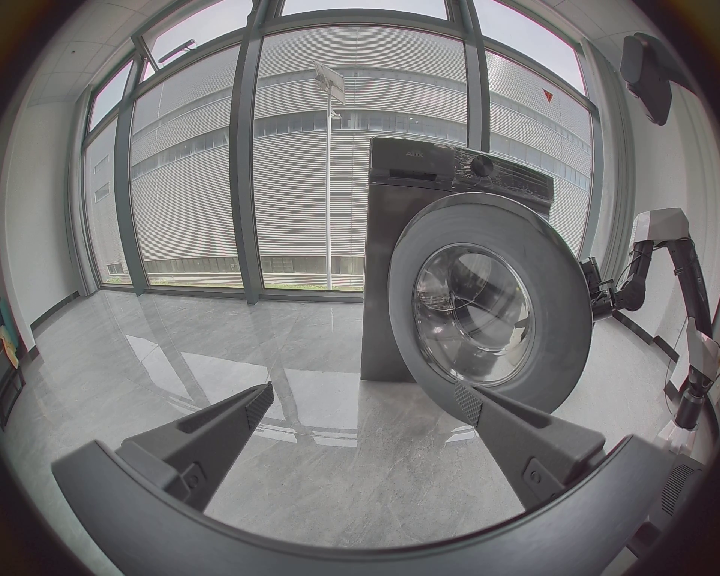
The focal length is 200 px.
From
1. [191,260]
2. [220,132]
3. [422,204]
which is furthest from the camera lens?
[191,260]

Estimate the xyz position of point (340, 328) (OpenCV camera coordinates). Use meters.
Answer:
(-0.108, 0.233, 1.102)

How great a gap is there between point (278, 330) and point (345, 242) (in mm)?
700

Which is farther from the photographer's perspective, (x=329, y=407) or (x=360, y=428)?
(x=329, y=407)

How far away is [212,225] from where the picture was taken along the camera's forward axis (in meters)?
1.21

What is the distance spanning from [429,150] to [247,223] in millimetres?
1172

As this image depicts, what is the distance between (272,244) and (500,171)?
1333 millimetres

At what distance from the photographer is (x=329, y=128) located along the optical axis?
3.189 ft

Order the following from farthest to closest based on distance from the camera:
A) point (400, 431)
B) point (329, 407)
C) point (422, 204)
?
point (329, 407), point (400, 431), point (422, 204)

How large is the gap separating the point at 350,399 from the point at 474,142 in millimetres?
1514

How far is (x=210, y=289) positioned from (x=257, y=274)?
0.52m

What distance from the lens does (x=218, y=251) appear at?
1296 millimetres

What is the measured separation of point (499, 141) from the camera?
949 mm

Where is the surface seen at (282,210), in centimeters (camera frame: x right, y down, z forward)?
(-50.7, -51.4, 119.2)

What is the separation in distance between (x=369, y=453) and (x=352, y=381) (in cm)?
30.3

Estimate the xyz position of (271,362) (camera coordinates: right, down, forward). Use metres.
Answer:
(-0.405, 0.345, 0.826)

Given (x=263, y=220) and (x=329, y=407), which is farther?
(x=263, y=220)

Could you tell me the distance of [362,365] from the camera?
706 mm

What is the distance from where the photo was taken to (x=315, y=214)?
1207 millimetres

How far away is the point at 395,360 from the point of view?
685mm

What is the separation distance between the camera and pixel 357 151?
1036 millimetres

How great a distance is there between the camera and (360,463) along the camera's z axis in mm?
457
